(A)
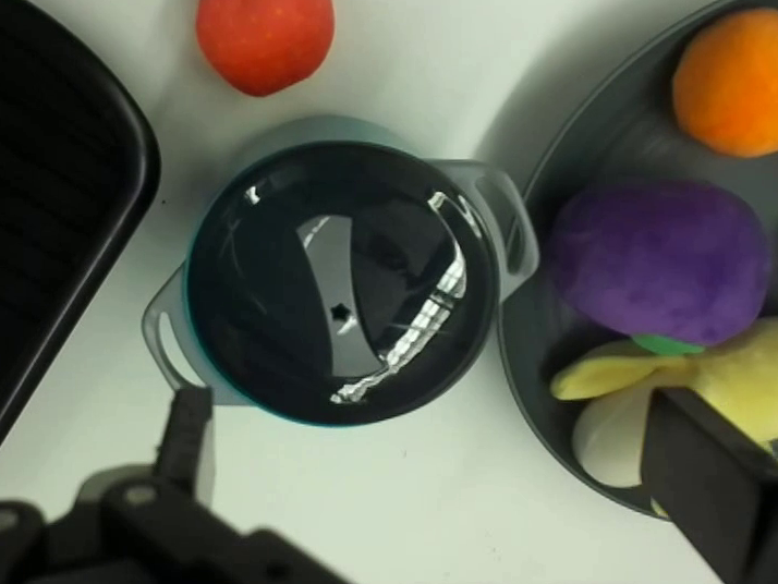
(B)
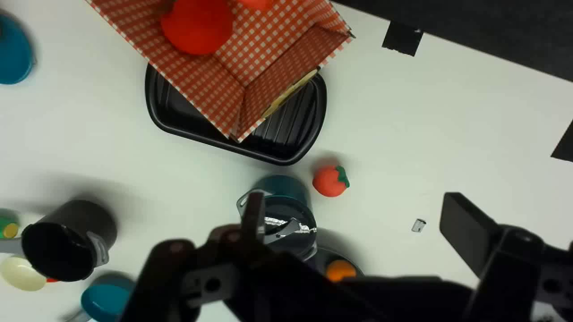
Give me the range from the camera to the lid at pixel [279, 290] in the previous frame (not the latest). 29cm
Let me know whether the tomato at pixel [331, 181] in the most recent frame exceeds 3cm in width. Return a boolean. true
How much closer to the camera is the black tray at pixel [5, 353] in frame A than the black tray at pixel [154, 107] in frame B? 8cm
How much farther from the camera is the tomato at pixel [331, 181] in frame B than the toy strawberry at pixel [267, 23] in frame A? 21cm
